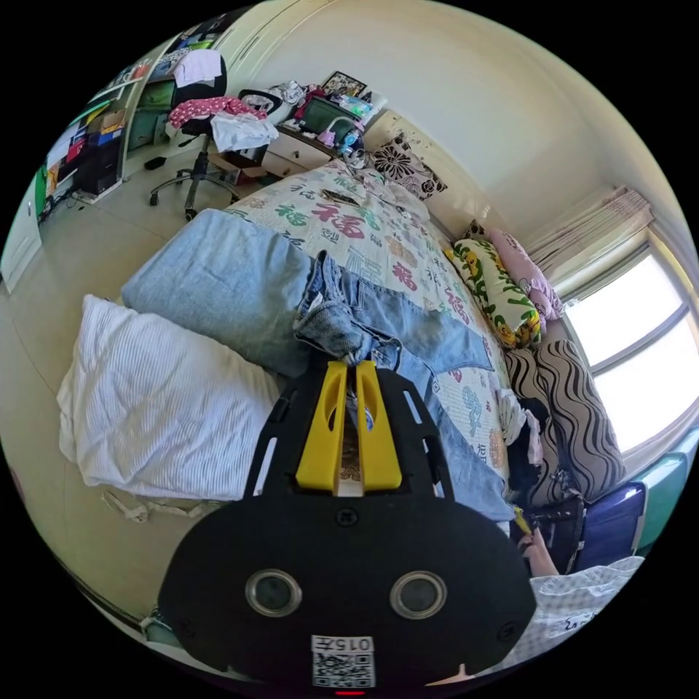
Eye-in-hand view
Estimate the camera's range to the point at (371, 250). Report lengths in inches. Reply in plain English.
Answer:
Measured from the camera, the point at (371, 250) is 25.9 in away.
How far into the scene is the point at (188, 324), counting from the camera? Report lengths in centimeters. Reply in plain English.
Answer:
The z-distance from the camera to the point at (188, 324) is 17.5 cm.
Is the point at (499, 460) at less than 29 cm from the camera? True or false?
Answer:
false
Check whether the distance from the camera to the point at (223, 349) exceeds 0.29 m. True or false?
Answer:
false
